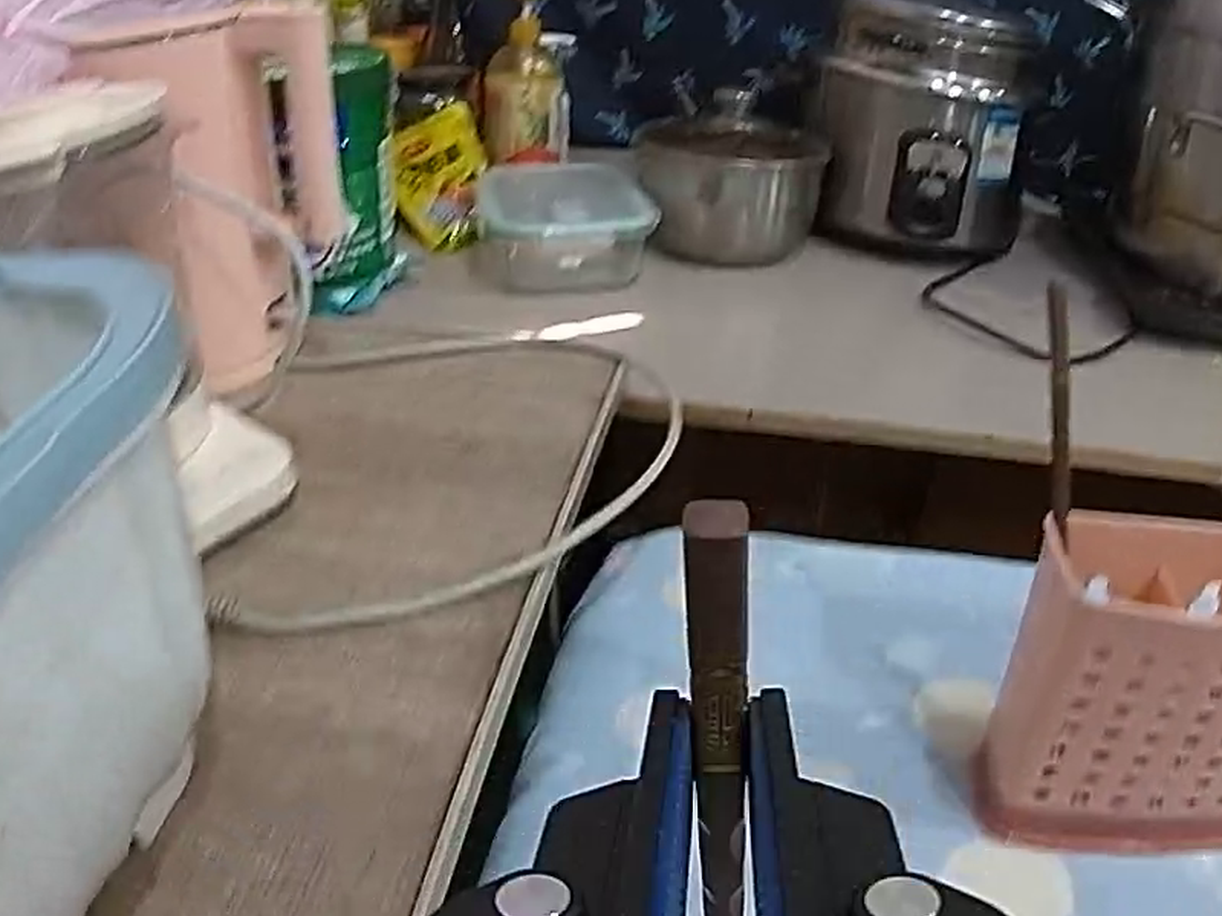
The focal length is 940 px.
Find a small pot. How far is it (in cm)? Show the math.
Pixel: (736, 185)
Opposite edges: (634, 156), (819, 198)
Size in the image = √((819 - 634)² + (198 - 156)²) = 190 px
Actual size ≈ 17.5 cm
Depth = focal length × actual size / size in the image = 940 × 17.5 / 190 = 86.6 cm
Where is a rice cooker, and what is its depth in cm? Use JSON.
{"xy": [924, 81], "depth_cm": 80.5}
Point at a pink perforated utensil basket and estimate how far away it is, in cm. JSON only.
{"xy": [1144, 724], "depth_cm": 35.0}
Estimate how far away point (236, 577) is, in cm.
41.3
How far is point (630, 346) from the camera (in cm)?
71.1
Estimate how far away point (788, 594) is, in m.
0.54
